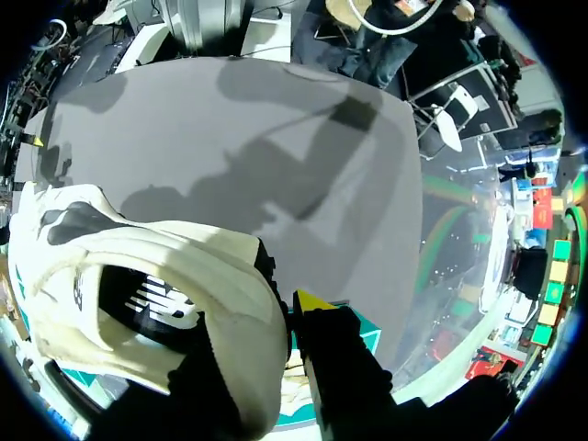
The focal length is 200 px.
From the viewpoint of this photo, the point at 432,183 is 1586 millimeters away.
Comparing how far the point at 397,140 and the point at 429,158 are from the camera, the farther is the point at 429,158.
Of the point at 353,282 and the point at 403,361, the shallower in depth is the point at 353,282.
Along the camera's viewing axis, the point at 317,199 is 421 millimeters out.
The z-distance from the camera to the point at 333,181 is 430 millimeters.
